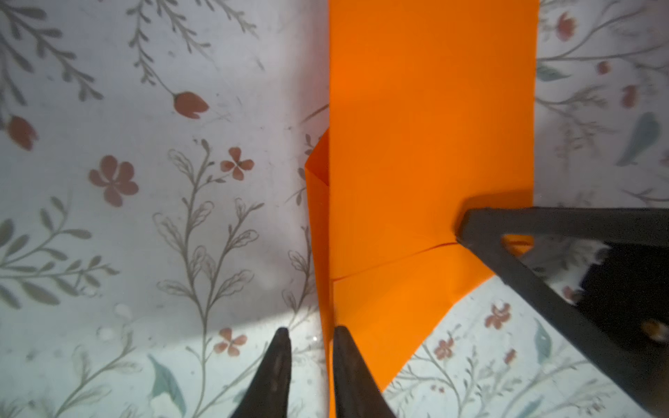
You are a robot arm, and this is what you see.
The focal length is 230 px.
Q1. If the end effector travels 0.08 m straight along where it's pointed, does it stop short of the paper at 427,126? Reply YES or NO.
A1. NO.

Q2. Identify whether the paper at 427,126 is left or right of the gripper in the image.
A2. right

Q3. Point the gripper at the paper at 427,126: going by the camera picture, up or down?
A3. up

